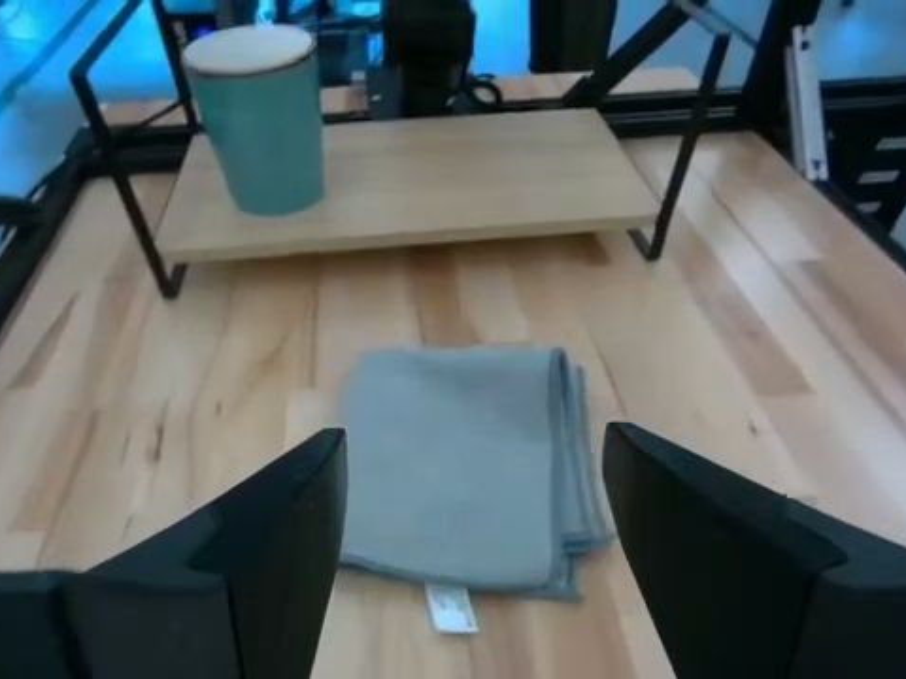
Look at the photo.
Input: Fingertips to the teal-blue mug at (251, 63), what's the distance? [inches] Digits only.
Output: 15.2
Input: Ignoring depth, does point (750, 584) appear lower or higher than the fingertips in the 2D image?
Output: lower
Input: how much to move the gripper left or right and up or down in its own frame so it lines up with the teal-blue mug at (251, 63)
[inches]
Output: left by 4.8, up by 3.7
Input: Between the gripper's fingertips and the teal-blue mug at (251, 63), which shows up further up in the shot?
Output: the teal-blue mug at (251, 63)
